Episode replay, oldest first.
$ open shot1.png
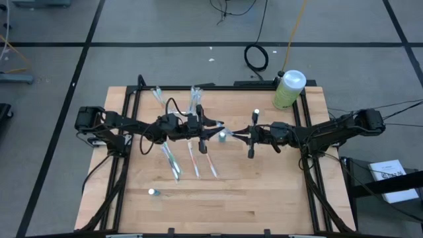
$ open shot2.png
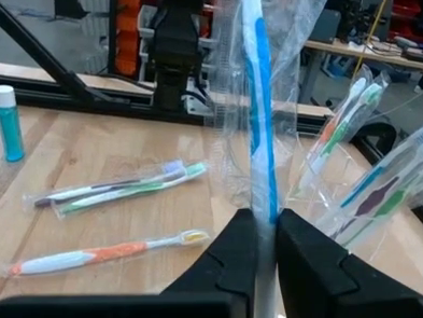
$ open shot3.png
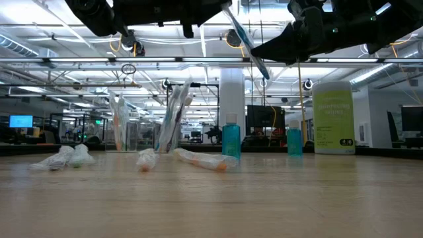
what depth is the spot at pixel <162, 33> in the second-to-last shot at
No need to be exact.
The spot at pixel <162, 33> in the second-to-last shot sits about 53cm away.
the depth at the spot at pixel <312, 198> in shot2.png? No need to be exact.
The depth is 44cm.
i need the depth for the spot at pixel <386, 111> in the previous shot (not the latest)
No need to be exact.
Depth: 334cm.
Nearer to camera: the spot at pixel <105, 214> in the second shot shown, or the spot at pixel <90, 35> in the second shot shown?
The spot at pixel <105, 214> in the second shot shown is in front.
